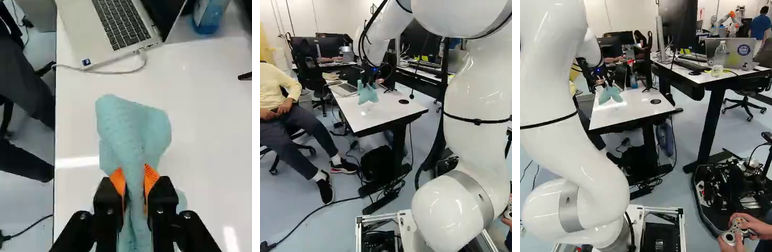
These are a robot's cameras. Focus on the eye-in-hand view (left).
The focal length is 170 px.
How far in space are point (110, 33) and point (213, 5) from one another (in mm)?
252

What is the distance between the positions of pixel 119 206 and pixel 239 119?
37.6 cm

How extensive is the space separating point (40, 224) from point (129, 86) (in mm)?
1079

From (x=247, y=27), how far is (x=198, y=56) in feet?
0.551

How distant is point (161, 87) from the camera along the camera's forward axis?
0.422 meters

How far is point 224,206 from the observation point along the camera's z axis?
317mm

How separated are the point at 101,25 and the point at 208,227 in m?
0.539

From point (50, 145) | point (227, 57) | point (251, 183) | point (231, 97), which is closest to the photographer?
point (251, 183)

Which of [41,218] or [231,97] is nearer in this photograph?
[231,97]

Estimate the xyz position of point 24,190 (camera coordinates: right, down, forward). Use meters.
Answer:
(-0.659, 0.425, 1.122)

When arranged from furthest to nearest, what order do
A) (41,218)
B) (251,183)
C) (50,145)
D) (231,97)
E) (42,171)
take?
(50,145) → (41,218) → (42,171) → (231,97) → (251,183)

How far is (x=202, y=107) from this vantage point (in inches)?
15.60

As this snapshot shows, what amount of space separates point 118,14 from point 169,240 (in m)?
0.545

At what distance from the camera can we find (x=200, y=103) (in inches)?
15.76

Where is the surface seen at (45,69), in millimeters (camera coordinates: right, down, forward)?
(-592, -412, 1352)

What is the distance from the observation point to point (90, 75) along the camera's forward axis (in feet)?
1.456

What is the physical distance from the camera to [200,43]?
1.514 feet

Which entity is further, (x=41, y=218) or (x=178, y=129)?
(x=41, y=218)

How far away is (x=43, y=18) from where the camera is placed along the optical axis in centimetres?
147.2

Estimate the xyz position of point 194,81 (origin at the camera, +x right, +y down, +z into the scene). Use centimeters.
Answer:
(16.6, -10.7, 42.2)

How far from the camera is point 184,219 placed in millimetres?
113

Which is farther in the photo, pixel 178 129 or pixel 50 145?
pixel 50 145

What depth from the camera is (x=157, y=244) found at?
9.6 cm
